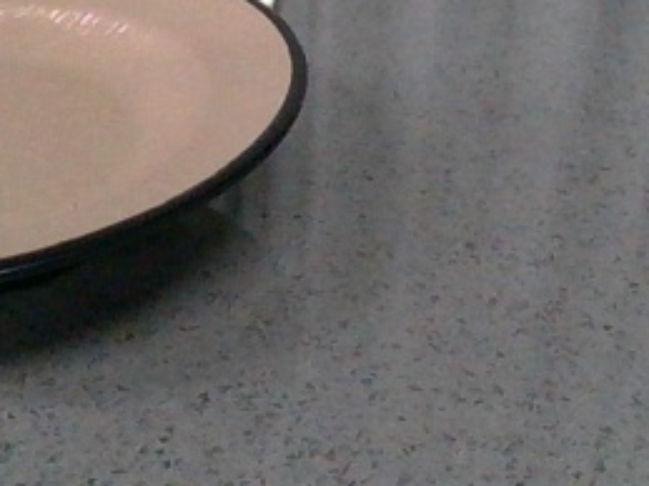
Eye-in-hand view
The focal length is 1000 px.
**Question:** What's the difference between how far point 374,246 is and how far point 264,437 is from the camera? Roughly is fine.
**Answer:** 72 millimetres

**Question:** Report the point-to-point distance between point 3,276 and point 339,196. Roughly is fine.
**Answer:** 148 millimetres

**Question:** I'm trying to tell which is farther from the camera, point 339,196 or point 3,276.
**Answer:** Point 339,196

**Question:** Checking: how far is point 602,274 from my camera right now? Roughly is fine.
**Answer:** 300 millimetres

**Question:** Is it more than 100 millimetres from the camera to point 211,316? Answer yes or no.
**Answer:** Yes

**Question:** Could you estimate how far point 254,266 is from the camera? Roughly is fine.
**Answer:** 295 millimetres

